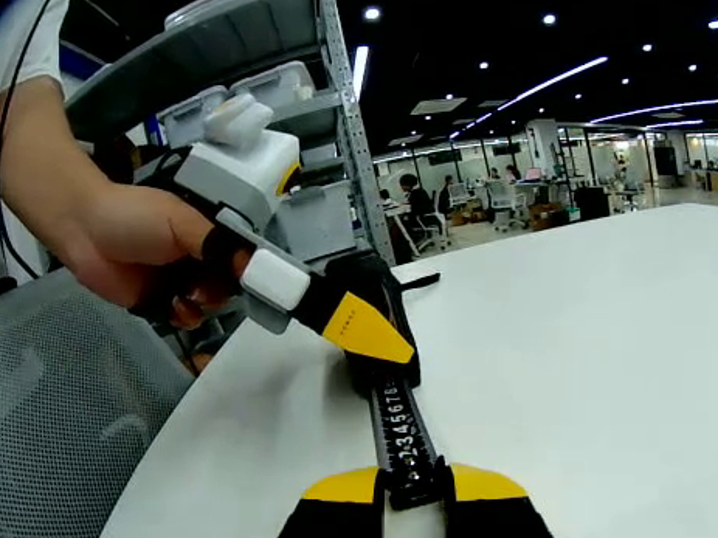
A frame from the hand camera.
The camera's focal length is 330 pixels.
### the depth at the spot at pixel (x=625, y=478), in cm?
7.3 cm

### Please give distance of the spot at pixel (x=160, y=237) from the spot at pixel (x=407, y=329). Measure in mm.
165 mm

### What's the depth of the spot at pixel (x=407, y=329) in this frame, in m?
0.205 m

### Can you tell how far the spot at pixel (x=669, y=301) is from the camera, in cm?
17.7 cm

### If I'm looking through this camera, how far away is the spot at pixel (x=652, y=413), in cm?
9.5 cm

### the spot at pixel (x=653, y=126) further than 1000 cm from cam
No

